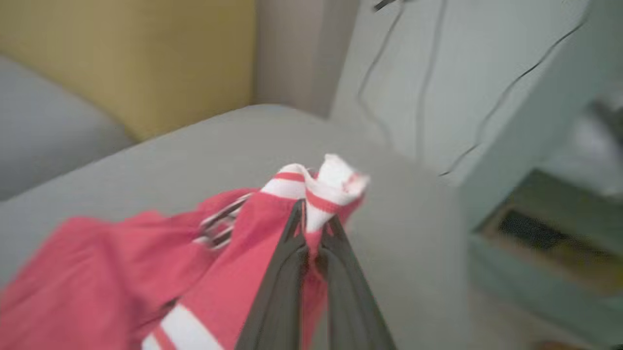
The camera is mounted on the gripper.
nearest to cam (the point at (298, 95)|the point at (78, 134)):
the point at (78, 134)
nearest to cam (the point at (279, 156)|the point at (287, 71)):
the point at (279, 156)
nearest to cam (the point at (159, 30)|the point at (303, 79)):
the point at (159, 30)
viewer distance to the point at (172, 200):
286 mm
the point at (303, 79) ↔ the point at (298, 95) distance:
43 mm
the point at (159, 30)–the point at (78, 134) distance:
244 mm
